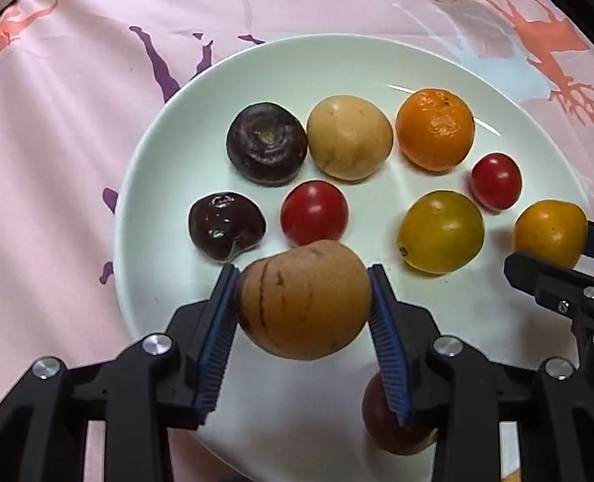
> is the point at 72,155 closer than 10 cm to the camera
no
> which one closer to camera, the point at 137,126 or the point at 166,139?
the point at 166,139
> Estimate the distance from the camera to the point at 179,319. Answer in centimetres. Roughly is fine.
9 cm
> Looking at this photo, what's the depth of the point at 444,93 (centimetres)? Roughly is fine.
19 cm
